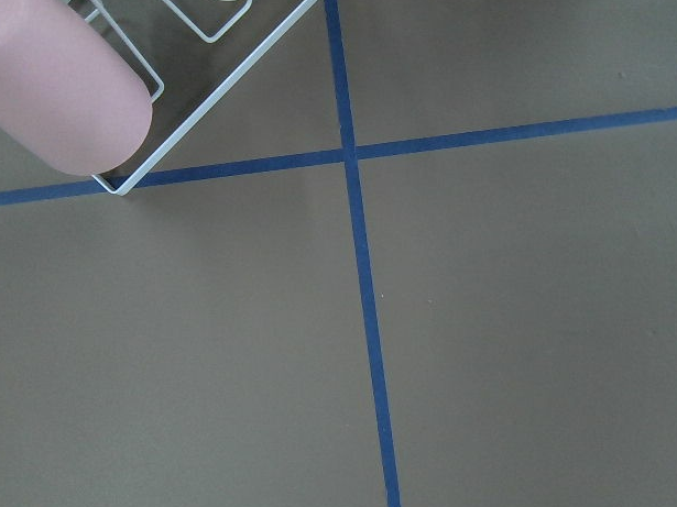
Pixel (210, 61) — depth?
Roughly 376 mm.
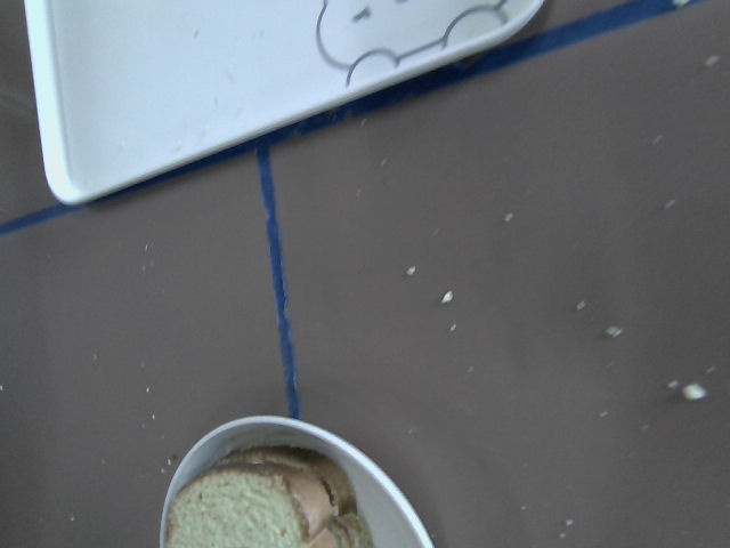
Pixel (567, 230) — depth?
Roughly 241 mm.
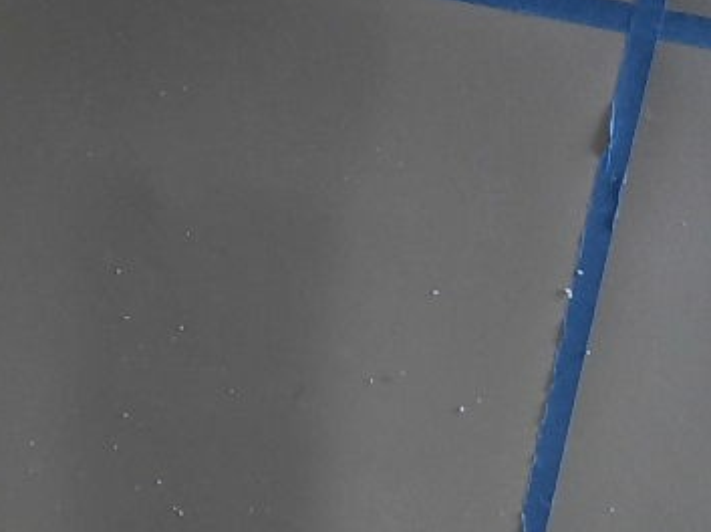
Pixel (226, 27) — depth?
Roughly 325 mm.
